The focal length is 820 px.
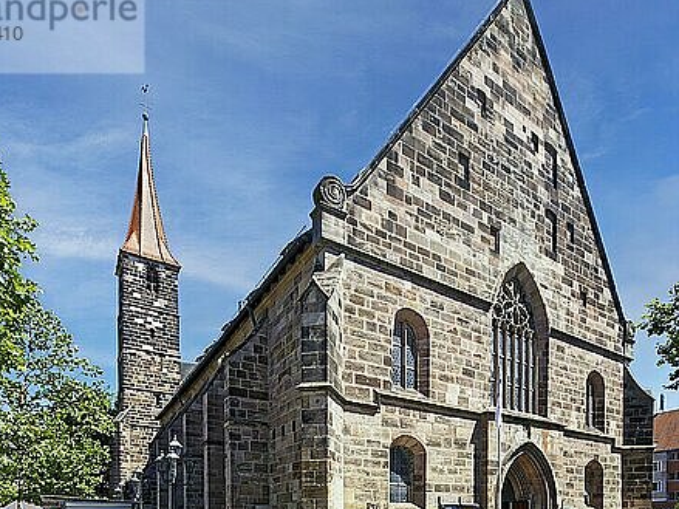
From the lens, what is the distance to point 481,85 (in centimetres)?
2471

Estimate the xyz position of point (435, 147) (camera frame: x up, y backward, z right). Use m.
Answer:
(2.95, -22.62, 2.65)

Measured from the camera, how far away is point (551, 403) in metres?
25.6

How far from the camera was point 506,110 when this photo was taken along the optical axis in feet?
84.4

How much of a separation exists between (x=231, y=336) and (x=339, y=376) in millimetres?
10488

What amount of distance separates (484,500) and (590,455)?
698 centimetres

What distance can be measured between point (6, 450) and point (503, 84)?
18447mm

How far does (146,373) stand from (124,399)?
201 cm

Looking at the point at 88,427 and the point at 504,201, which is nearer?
the point at 504,201

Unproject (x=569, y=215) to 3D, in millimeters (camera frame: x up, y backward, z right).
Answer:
(1368, -28649, 8134)

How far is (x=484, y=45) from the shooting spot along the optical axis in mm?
25070

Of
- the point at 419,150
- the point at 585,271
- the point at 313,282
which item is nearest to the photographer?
the point at 313,282

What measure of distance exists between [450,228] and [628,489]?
45.2 feet

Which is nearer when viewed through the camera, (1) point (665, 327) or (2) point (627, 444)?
(1) point (665, 327)

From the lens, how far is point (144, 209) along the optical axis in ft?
167

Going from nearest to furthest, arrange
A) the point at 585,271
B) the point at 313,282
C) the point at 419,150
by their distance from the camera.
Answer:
the point at 313,282 < the point at 419,150 < the point at 585,271

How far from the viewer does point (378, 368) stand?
20.1m

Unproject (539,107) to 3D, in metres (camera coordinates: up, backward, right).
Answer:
(4.98, -27.63, 6.77)

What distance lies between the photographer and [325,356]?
59.3 feet

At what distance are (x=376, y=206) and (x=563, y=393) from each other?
10.3 meters

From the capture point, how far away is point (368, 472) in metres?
19.3

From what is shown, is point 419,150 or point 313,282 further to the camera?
point 419,150

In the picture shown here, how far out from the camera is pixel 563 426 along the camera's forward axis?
25831 millimetres
